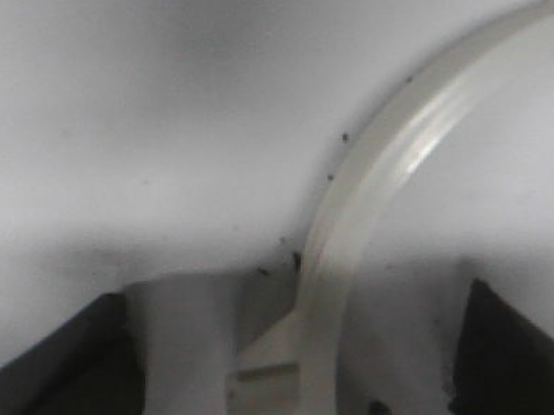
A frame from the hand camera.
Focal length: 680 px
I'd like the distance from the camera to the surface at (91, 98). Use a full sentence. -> The distance between the lens and the surface at (91, 98) is 11.4 cm.
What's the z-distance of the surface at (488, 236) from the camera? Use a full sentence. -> The camera sees the surface at (488, 236) at a depth of 12.2 cm.
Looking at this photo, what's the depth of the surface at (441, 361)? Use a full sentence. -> The distance from the camera to the surface at (441, 361) comes out to 12.6 cm.
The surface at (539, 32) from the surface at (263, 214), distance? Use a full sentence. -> The distance from the surface at (539, 32) to the surface at (263, 214) is 5.3 cm.
